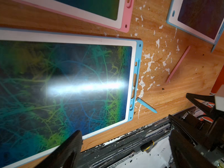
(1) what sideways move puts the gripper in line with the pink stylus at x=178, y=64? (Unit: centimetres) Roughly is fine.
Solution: Right 16 cm
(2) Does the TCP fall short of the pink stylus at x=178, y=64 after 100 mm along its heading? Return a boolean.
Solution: True
